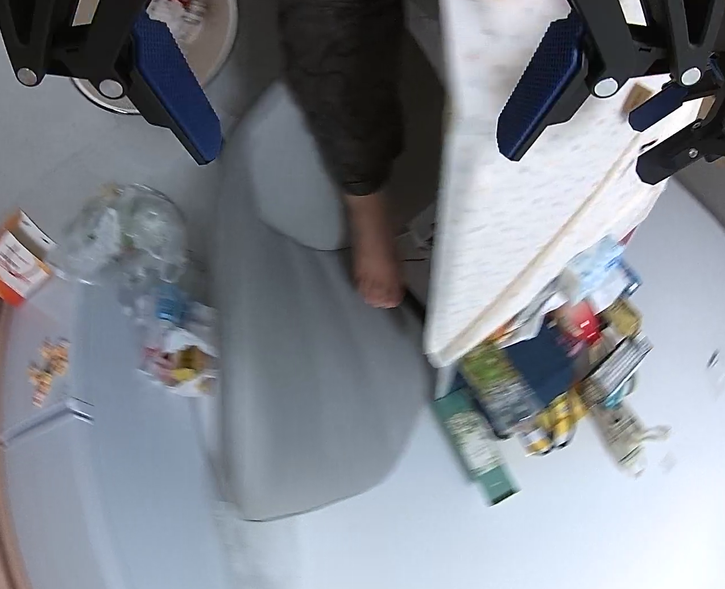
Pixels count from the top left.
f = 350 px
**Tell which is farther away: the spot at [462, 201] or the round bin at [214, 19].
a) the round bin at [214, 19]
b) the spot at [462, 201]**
a)

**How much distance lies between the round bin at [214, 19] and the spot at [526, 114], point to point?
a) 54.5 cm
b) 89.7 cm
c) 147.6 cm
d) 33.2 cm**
a)

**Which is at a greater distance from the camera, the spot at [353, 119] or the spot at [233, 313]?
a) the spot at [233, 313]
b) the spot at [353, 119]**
b)

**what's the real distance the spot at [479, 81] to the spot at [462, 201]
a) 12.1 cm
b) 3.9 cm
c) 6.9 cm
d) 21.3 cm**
a)

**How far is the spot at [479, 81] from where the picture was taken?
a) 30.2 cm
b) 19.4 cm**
b)

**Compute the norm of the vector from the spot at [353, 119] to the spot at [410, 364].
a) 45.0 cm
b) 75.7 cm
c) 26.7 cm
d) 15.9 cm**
a)

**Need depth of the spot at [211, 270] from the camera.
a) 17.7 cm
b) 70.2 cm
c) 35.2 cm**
c)

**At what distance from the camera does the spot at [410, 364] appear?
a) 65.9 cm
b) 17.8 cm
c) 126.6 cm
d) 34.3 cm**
a)

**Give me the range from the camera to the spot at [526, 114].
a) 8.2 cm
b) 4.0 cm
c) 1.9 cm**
a)

